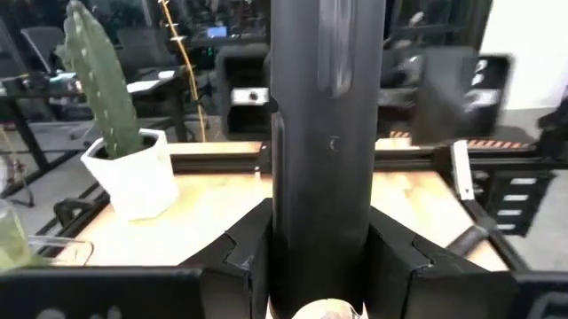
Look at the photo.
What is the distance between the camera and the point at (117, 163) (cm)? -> 49.2 cm
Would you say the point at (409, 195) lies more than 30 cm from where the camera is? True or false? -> true
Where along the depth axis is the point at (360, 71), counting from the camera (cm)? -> 7.1 cm
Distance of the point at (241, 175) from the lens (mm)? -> 693 mm
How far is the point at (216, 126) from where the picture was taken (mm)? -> 3320 mm
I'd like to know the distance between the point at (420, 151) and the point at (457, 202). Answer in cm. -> 18.3 cm
